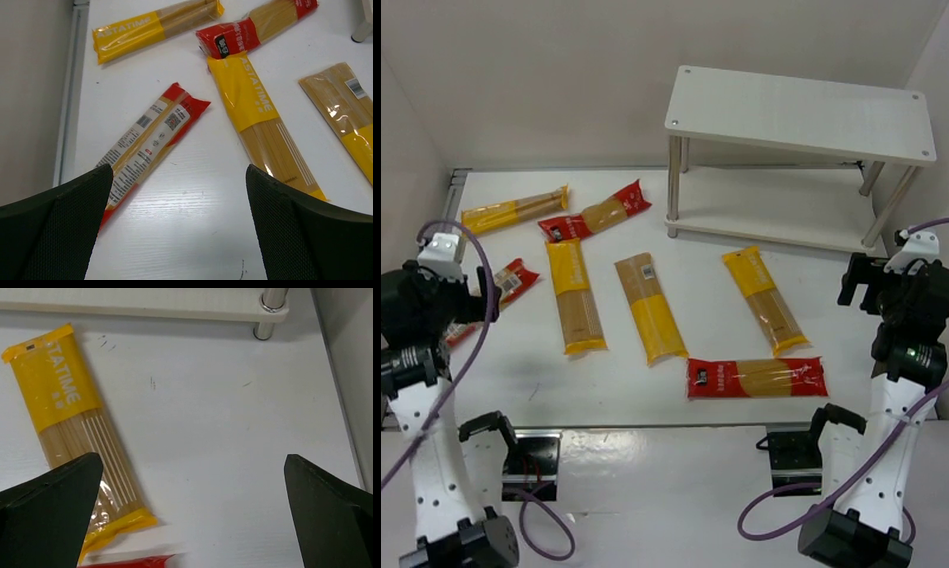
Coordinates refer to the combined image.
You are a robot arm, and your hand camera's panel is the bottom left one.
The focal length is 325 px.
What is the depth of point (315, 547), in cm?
10.9
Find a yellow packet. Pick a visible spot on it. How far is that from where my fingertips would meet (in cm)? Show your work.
Where the fingertips would meet: pixel (191, 460), depth ≈ 14.9 cm
Yellow packet: pixel (77, 430), depth ≈ 37.2 cm
Forward = object depth - fingertip depth = 37.2 - 14.9 = 22.3 cm
Right of the fingertips ≈ -14.0 cm
Down from the fingertips ≈ -0.6 cm
Distance = sqrt(forward^2 + right^2 + down^2) = sqrt(22.3^2 + (-14.0)^2 + (-0.6)^2) = 26.3 cm
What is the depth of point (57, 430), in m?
0.373
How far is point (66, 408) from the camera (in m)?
0.376
